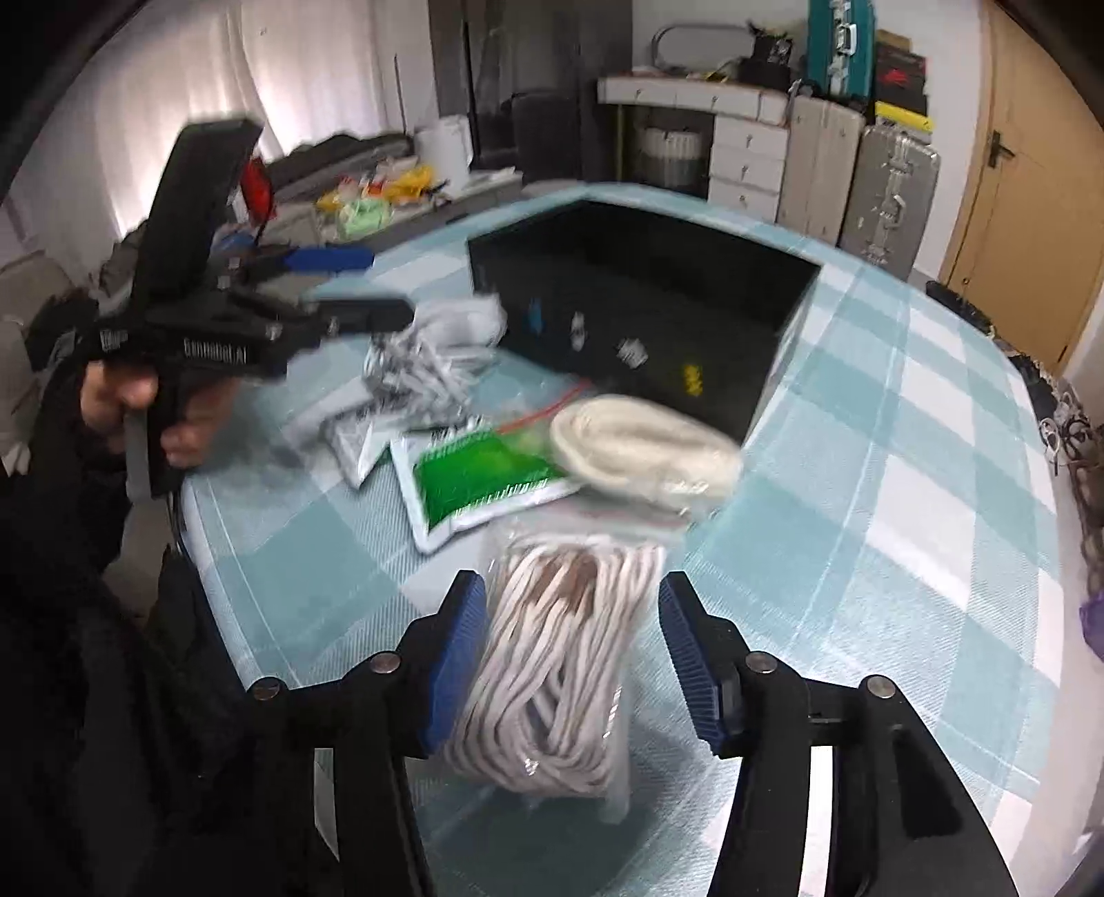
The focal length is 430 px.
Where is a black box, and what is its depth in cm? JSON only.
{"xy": [657, 306], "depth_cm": 16.8}
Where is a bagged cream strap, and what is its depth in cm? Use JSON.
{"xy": [619, 444], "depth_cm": 17.6}
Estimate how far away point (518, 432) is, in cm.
19.9
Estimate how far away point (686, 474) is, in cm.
16.4
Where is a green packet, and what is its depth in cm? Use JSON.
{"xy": [466, 481], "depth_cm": 17.9}
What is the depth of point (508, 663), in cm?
12.1
